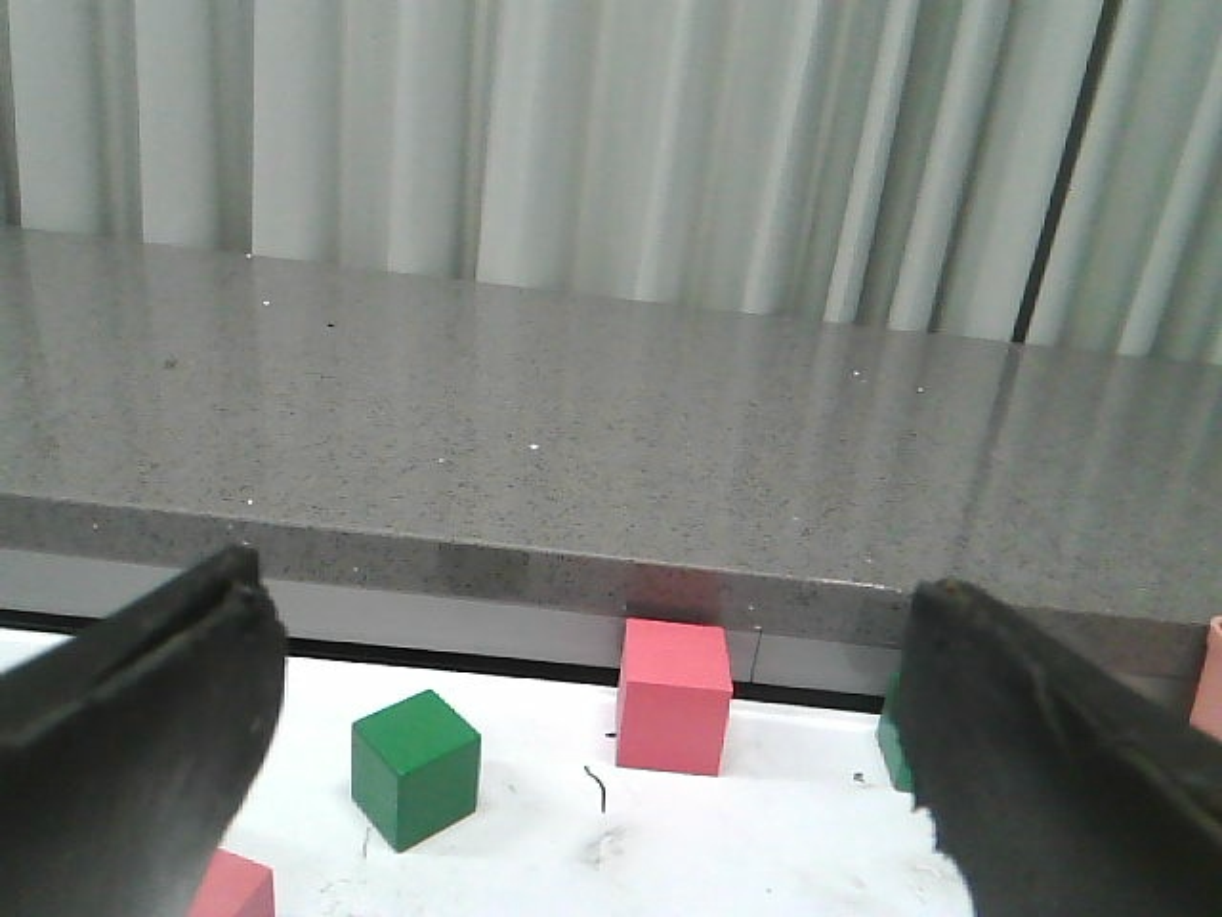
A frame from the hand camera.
Input: How much distance separates the camera from the pink cube seen at <673, 705>? [centimeters]
Output: 51.9
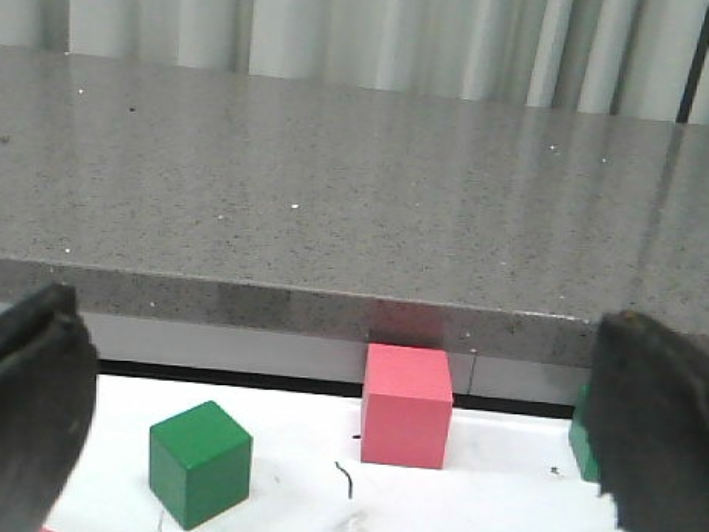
Input: How much distance separates the camera from the pink cube seen at <407, 401>? [centimeters]
Output: 51.6
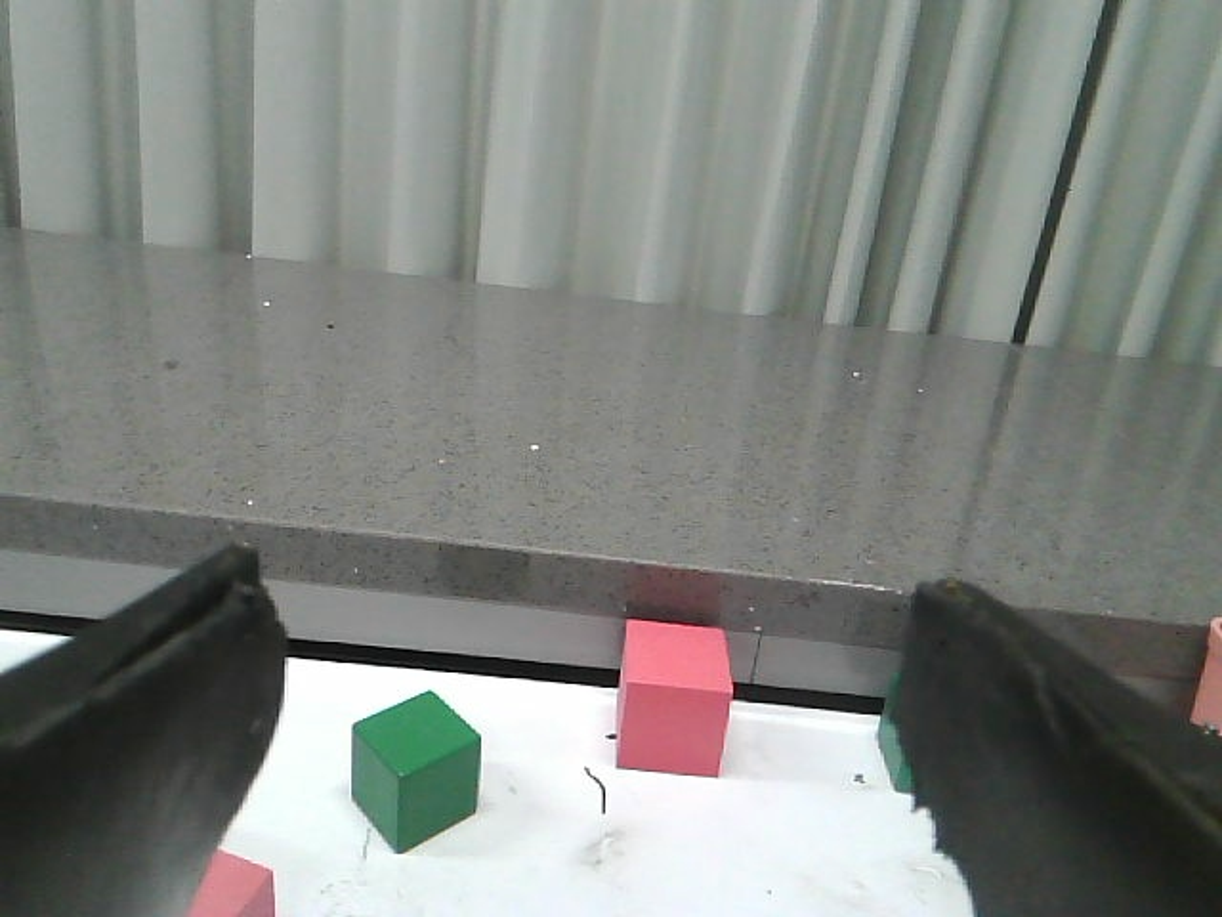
Input: How much distance separates the camera from the green cube seen at <413, 749>? [centimeters]
Output: 46.4
